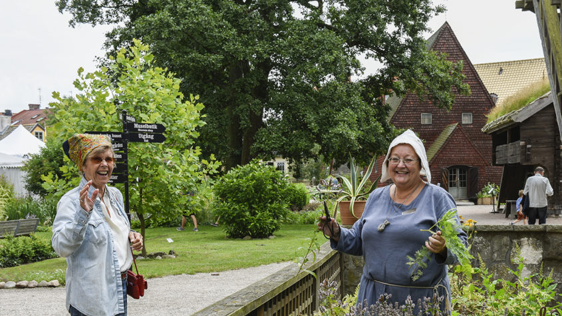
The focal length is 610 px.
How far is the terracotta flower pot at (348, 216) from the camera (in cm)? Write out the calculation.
Opposite edges: (338, 205), (365, 205)
Real span ≈ 24.3 cm
Span in the image = 365 - 338 = 27 px
Distance from the camera = focal length · real span / span in the image = 610 · 24.3 / 27 = 549.0 cm
